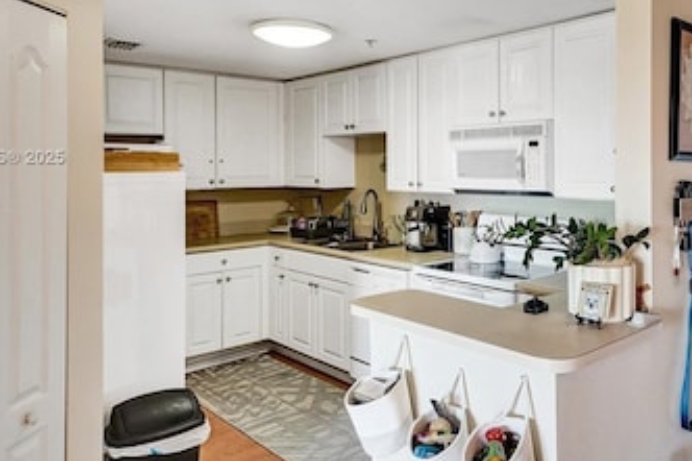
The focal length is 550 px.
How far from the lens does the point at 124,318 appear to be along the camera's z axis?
2.56 metres

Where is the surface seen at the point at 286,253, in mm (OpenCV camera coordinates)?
(-405, 147, 4435)

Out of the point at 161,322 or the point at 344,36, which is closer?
the point at 161,322

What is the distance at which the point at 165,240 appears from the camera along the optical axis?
2.62 m

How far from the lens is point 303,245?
14.1 feet

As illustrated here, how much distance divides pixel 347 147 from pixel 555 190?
2.24 meters

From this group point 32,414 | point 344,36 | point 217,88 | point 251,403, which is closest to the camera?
point 32,414

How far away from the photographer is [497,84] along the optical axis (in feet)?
9.76

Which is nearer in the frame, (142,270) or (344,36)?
(142,270)

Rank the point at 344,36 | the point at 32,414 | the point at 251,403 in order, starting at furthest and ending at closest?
the point at 251,403, the point at 344,36, the point at 32,414

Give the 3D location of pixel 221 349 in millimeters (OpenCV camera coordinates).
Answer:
(-848, 839, 4488)

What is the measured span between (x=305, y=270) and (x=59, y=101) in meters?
2.49

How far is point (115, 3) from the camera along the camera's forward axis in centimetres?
263

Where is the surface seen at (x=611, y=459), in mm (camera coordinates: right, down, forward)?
(728, 622, 1459)

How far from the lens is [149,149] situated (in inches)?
105

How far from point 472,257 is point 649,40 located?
1.97m

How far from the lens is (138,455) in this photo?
2441 millimetres

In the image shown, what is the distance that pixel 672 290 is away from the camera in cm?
159

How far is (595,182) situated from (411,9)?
123 cm

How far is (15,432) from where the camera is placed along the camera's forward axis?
1.90m

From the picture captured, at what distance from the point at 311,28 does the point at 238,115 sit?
6.68 feet

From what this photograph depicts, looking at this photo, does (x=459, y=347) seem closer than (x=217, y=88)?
Yes

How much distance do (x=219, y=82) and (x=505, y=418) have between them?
378 centimetres
